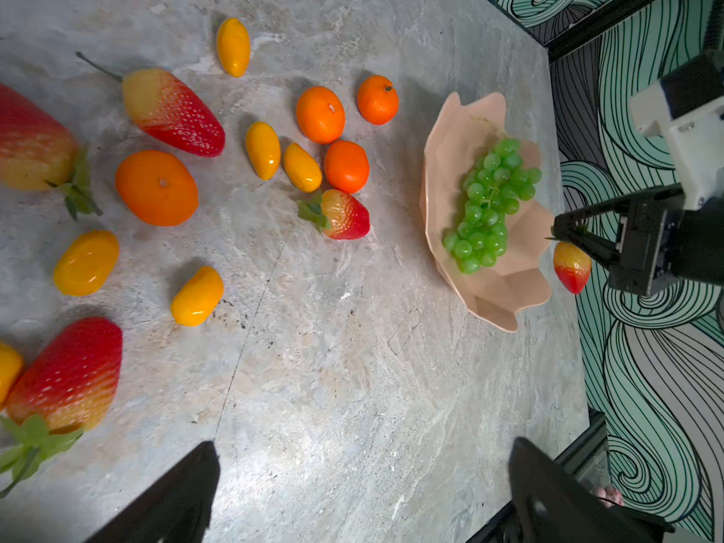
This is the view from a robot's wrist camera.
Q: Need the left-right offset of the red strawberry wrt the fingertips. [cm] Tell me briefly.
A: Looks like 20.4 cm right.
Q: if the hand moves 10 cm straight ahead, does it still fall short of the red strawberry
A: yes
